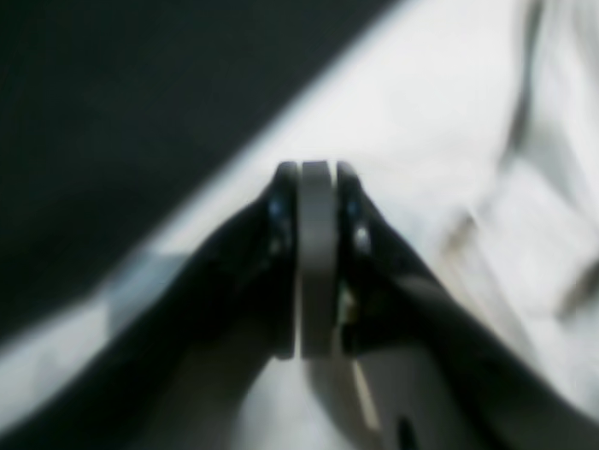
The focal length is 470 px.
Between the surface at (337, 433) and the surface at (67, 103), the lens is nearest to the surface at (67, 103).
From where the picture was taken, the surface at (67, 274) is about 13 cm away.
The estimated distance from the surface at (337, 433) to the surface at (525, 56) is 13 cm.
Seen from the camera, the surface at (85, 156) lies at a depth of 13 cm.
From the viewpoint of this photo, the surface at (525, 56) is 15 cm away.
Seen from the camera, the surface at (142, 43) lies at a depth of 12 cm.
The distance between the lens and the surface at (344, 136) is 14 cm.
Going straight from the surface at (344, 136) to the surface at (67, 274) covers 9 cm.
